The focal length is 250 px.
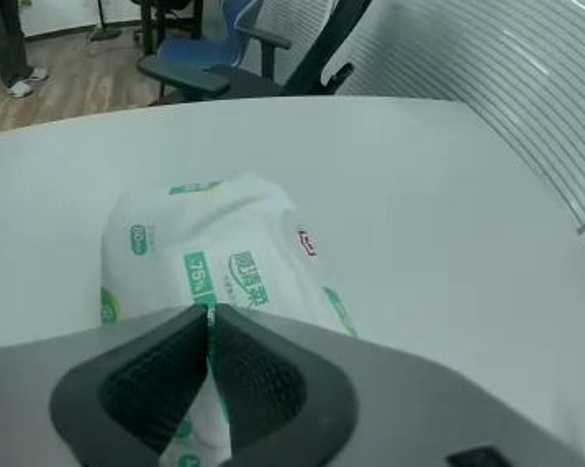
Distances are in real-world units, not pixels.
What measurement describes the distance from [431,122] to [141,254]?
48.2 centimetres

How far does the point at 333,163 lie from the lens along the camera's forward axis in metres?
0.260

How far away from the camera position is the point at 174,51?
0.968 m

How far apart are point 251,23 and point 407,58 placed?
2.215 ft

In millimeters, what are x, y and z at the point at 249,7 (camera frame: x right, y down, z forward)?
(-115, -935, 781)

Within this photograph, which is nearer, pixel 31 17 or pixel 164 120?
pixel 164 120

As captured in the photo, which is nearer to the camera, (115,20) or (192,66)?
(192,66)

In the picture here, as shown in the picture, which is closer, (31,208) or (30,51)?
(31,208)

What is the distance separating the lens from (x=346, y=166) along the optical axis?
264mm

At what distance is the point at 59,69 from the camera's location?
4.028 feet

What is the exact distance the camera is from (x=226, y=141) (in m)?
0.229

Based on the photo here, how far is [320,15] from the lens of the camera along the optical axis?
84.7cm

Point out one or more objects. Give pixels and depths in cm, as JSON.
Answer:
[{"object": "pack", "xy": [215, 244], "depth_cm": 12.9}]

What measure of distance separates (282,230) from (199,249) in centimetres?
5.2

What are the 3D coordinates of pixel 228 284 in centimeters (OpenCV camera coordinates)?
(-3.1, 2.6, 12.3)

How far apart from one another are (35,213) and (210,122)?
7.58 inches

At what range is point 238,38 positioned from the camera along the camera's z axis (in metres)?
0.933

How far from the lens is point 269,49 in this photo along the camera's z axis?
2.830ft
